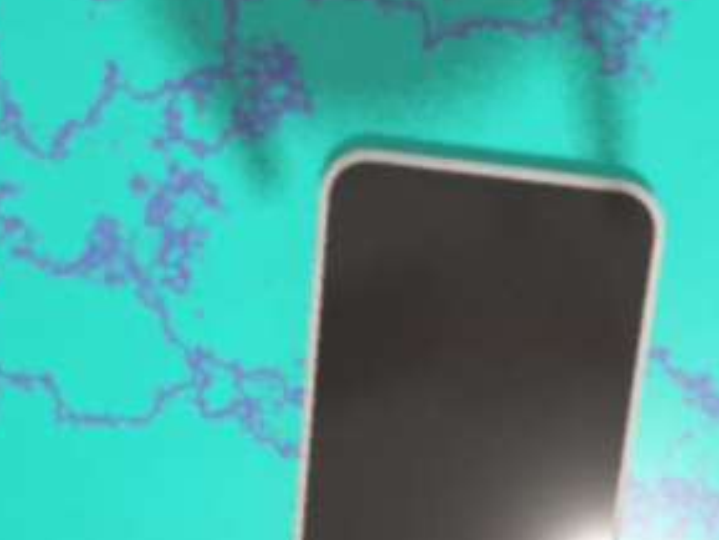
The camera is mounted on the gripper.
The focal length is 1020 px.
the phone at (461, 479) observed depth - 208 millimetres
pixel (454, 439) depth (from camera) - 208 millimetres
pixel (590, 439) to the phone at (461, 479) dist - 28 millimetres
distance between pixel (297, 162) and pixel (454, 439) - 64 millimetres
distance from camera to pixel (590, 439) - 203 millimetres
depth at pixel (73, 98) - 221 millimetres
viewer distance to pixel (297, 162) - 216 millimetres
